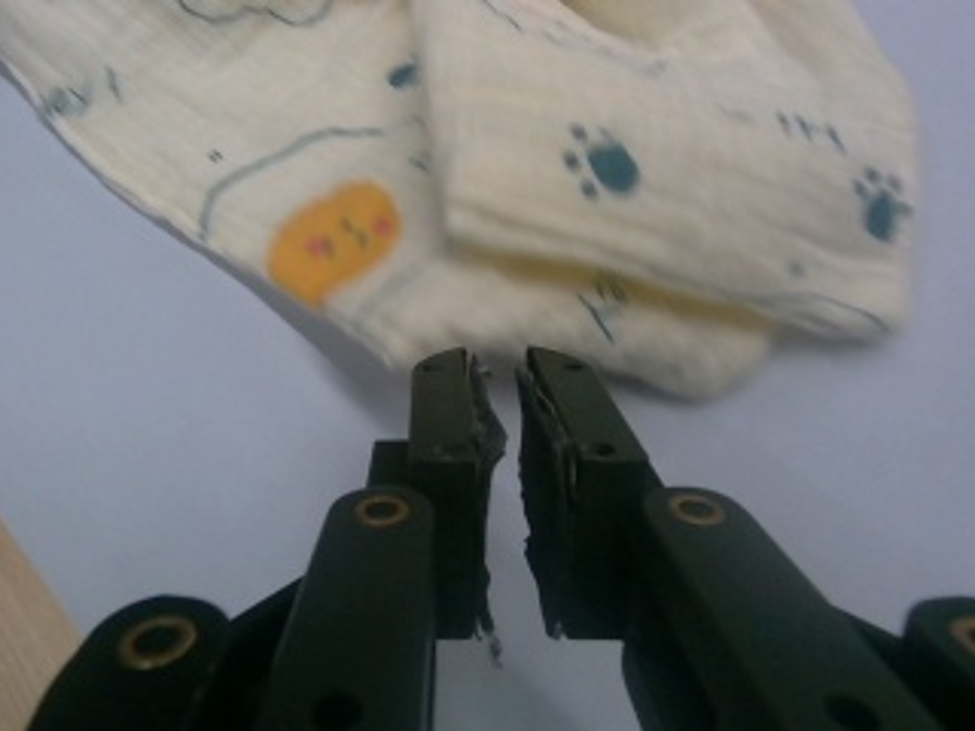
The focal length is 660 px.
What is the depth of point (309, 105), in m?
0.194
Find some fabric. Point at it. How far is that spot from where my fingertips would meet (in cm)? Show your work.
Where the fingertips would meet: at (493, 403), depth ~ 11.2 cm
Fabric: at (595, 178), depth ~ 14.1 cm
Forward = object depth - fingertip depth = 14.1 - 11.2 = 2.9 cm
Right of the fingertips ~ 2.4 cm
Down from the fingertips ~ -4.6 cm
Straight-line distance = sqrt(forward**2 + right**2 + down**2) = sqrt(2.9**2 + 2.4**2 + (-4.6)**2) = 5.9 cm
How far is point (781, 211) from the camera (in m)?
0.147
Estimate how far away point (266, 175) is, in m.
0.185
